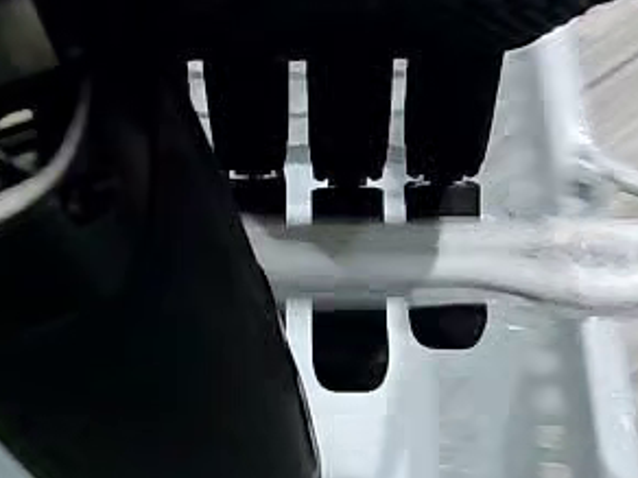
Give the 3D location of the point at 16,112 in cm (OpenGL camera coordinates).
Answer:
(-2.7, 1.1, -5.9)

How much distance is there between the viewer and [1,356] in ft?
0.203

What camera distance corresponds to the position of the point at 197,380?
0.071 metres

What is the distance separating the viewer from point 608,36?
1.017 m

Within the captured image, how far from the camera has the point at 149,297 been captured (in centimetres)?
6.3

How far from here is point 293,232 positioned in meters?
0.107

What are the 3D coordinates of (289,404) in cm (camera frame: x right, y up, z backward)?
(-0.4, -2.1, -8.4)

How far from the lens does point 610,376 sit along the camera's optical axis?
0.785 ft

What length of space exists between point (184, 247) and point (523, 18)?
4.3 cm

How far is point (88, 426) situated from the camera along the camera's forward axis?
6.9 centimetres

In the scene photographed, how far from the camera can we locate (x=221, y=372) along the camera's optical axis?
0.237 ft

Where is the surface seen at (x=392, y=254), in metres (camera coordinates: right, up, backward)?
(0.012, -0.003, -0.109)

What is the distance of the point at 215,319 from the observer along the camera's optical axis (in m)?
0.069
